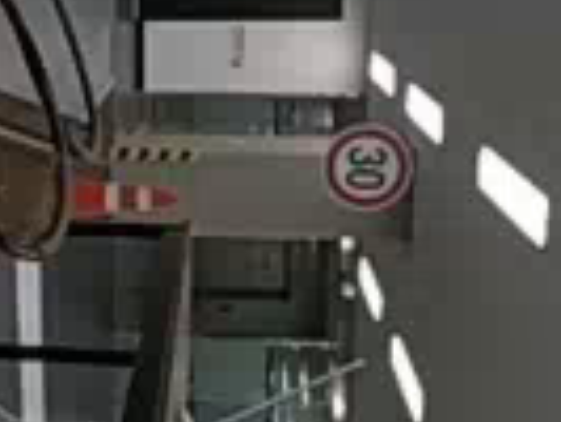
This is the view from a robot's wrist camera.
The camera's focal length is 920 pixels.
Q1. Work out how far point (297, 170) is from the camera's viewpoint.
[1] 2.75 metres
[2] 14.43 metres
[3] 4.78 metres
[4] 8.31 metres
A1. 4

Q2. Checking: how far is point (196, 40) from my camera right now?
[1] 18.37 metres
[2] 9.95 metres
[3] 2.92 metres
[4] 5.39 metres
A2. 2

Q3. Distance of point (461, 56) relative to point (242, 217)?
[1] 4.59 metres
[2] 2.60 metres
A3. 2

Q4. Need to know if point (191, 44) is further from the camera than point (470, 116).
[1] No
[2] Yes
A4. 2

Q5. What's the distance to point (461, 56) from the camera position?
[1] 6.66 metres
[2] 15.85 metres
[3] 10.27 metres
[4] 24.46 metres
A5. 1

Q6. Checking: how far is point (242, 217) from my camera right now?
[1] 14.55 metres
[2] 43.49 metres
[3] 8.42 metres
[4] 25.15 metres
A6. 3

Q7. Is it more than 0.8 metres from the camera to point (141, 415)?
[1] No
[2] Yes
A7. 2

